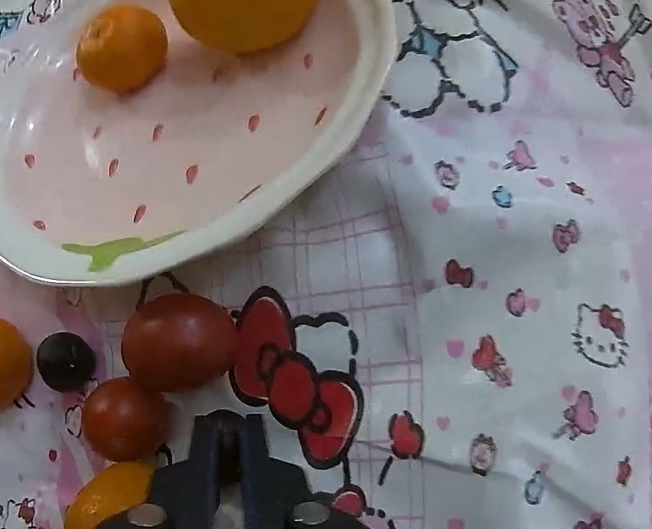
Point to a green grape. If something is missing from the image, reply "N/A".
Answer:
N/A
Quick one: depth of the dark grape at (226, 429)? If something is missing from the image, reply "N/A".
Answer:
106 millimetres
